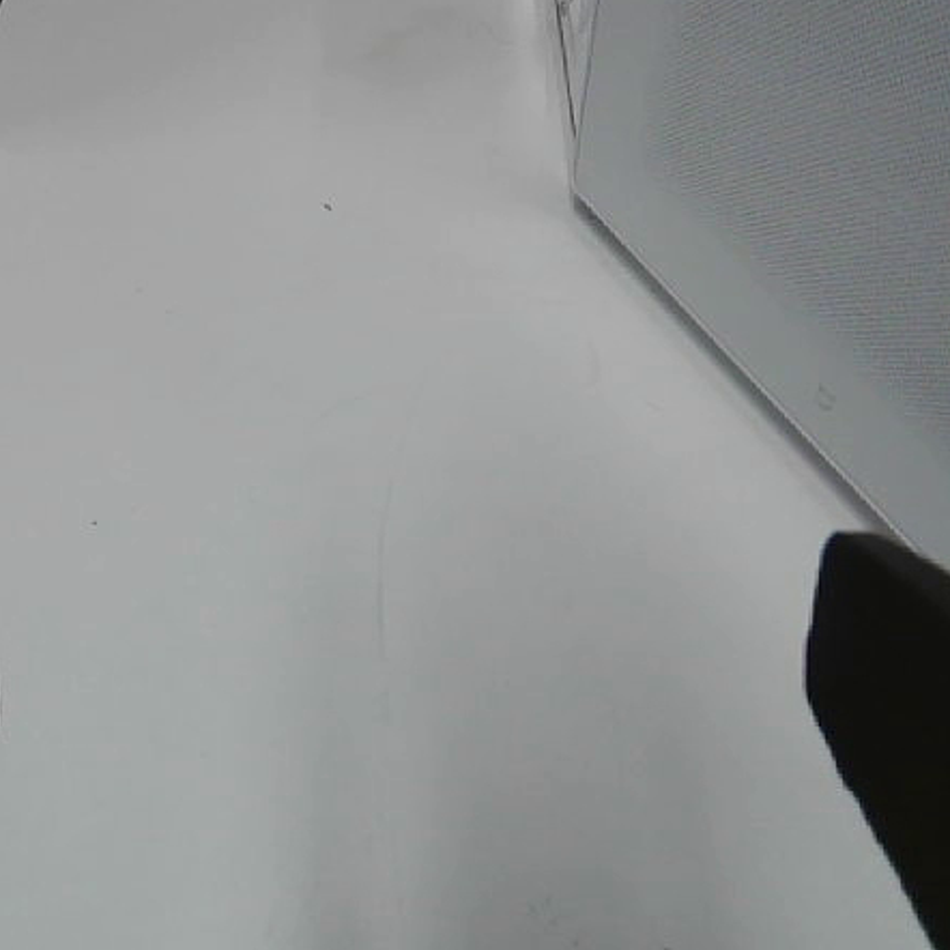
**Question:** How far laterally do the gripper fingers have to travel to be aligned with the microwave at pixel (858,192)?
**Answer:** 6.2 in right

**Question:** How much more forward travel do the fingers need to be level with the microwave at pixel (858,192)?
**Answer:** Roughly 10.2 in

